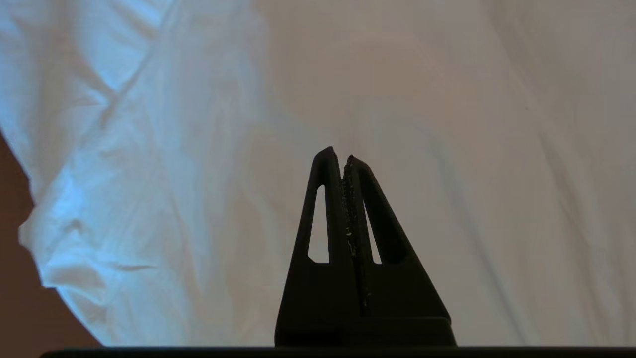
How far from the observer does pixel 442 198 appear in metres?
0.210

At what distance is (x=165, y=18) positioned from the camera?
1.270 feet

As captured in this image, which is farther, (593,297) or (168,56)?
(168,56)

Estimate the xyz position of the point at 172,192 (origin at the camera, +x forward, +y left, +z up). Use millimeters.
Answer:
(360, 165, -14)

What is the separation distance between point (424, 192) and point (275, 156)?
0.389 feet

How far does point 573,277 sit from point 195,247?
31.8 cm

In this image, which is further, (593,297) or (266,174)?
(266,174)

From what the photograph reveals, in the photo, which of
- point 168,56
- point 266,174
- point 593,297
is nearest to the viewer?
point 593,297

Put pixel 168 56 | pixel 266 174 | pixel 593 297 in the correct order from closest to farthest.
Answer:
1. pixel 593 297
2. pixel 266 174
3. pixel 168 56

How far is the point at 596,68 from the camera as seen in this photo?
192 millimetres

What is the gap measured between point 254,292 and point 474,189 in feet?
0.675

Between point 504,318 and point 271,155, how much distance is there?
0.203 meters

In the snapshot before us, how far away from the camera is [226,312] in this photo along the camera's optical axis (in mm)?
315

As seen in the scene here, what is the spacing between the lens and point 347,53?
0.230 metres

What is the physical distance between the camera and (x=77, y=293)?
0.525 meters

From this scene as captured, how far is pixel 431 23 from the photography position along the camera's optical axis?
222 millimetres

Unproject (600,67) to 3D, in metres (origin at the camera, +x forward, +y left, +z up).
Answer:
(0.192, -0.171, 0.068)

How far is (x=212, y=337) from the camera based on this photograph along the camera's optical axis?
13.24 inches

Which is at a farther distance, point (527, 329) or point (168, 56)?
point (168, 56)

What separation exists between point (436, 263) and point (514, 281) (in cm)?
4.7

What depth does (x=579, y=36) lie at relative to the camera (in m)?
0.195

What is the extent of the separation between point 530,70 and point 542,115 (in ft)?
0.100

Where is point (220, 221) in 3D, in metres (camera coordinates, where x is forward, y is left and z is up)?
(0.303, 0.092, -0.039)
